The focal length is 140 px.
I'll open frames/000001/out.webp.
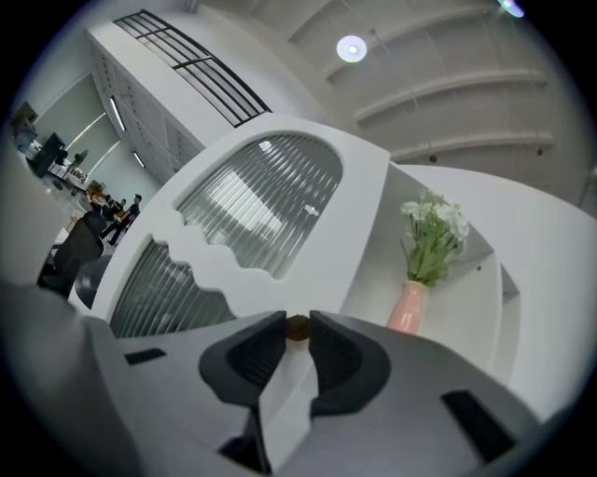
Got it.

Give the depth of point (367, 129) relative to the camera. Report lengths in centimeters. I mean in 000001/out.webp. Point (367, 129) is at a depth of 327.0 cm.
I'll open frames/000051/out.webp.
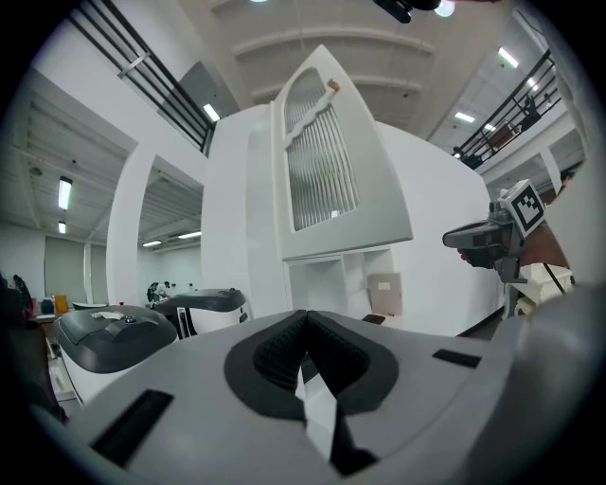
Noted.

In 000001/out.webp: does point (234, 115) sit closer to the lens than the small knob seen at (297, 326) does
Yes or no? No
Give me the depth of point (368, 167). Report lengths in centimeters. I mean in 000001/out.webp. From where the picture was taken, point (368, 167) is about 20.0 cm away.
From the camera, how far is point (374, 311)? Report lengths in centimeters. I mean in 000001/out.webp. Point (374, 311) appears at a camera distance of 32.5 cm.
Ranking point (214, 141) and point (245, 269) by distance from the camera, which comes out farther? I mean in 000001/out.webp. From the camera's viewpoint, the farther of point (214, 141) and point (245, 269) is point (214, 141).
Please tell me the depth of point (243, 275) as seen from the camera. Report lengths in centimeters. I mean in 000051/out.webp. From where the picture was taken, point (243, 275) is about 131.6 cm away.
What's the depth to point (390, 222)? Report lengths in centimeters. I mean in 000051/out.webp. Point (390, 222) appears at a camera distance of 16.6 cm.
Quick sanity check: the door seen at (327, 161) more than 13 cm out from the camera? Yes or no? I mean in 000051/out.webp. Yes
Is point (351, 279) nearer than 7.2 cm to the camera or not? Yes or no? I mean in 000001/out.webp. No
